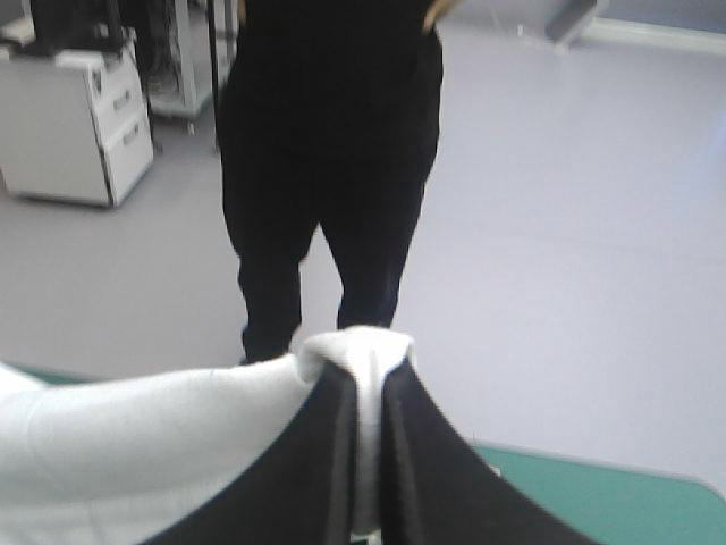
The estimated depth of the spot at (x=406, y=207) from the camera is 0.93 m.
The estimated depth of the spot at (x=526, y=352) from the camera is 1.54 m.
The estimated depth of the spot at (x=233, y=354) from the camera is 1.45 m.
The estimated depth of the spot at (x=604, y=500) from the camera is 0.56 m.
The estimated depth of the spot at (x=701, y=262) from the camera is 2.00 m.
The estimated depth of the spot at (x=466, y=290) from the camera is 1.73 m.
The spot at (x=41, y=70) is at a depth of 1.67 m.
